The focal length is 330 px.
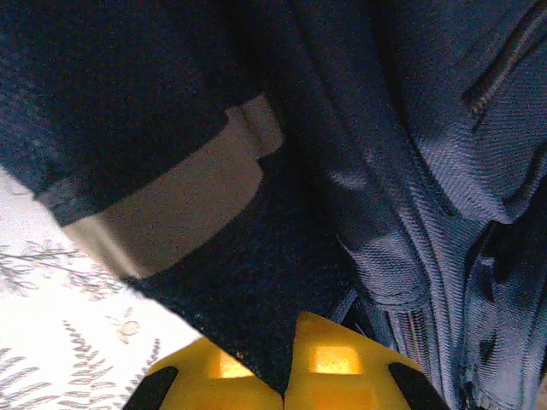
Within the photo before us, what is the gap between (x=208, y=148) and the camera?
0.250 ft

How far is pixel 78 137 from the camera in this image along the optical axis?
63mm

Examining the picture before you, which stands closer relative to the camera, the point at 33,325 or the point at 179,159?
the point at 179,159

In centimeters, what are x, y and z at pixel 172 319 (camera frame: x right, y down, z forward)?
(-5.2, 5.7, 16.7)

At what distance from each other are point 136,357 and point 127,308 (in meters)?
0.028

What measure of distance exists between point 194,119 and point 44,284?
10.5 cm

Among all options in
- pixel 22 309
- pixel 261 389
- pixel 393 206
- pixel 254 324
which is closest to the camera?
pixel 261 389

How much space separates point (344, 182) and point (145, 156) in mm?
57

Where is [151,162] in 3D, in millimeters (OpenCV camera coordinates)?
(-25, -9, 68)

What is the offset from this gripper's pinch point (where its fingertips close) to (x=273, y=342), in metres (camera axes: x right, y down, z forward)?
(-0.003, -0.005, -0.022)

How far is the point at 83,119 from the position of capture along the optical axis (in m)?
0.064

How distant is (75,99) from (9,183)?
0.255 ft

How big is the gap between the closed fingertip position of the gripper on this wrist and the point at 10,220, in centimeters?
10.5

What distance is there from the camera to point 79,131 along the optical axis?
0.063 meters

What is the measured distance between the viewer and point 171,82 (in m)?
0.073

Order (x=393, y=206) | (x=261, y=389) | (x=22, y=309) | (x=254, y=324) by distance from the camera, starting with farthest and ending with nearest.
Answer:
(x=22, y=309) > (x=393, y=206) > (x=254, y=324) > (x=261, y=389)

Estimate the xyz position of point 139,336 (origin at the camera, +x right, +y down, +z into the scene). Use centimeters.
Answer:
(-6.6, 6.3, 15.9)

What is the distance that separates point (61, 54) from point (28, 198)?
0.266 ft

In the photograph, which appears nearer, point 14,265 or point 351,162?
point 351,162

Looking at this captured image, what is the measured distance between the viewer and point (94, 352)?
0.486 ft

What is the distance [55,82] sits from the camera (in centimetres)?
6.2

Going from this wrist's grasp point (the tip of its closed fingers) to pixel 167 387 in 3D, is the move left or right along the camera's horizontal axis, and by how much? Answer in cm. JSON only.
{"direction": "left", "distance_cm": 2.1}

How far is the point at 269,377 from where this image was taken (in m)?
0.062

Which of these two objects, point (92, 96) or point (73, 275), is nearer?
point (92, 96)

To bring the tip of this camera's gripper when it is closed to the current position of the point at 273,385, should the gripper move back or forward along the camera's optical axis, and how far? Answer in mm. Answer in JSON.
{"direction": "back", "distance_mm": 36}

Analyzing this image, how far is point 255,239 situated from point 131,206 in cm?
3.1

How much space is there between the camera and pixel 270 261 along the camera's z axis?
0.087 meters
